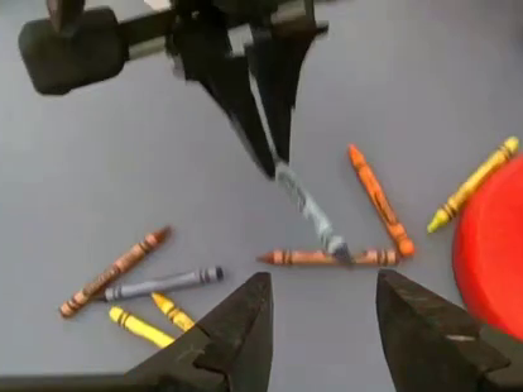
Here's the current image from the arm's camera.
Direction to move the gripper sideways, away from the yellow crayon near column 500, row 157: left.
In image coordinates, the gripper lies on the following side of the blue-grey crayon near column 200, row 277: right.
Horizontal move in the image needed to bring the pale orange crayon near column 396, row 229 to the yellow crayon near column 500, row 157: right.
Sliding the pale orange crayon near column 396, row 229 over to the yellow crayon near column 500, row 157 would move it in the image in this vertical direction: up.
